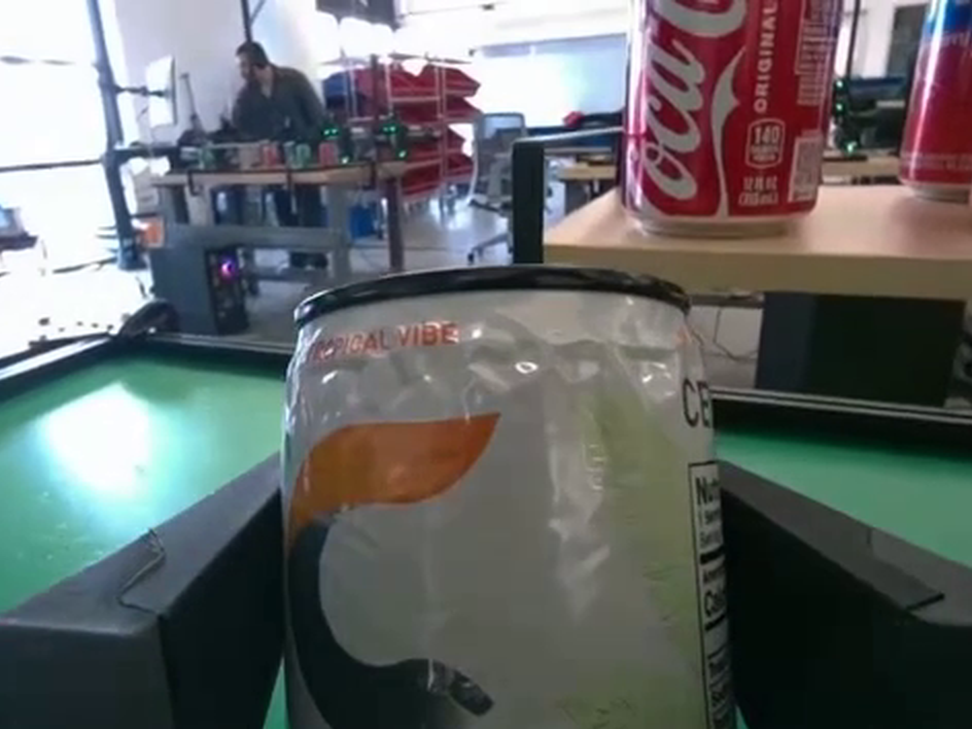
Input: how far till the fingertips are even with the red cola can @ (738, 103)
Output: 0.119m
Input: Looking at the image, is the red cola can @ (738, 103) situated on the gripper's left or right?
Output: right
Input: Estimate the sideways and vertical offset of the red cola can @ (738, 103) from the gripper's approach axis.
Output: right 0.077m, up 0.060m
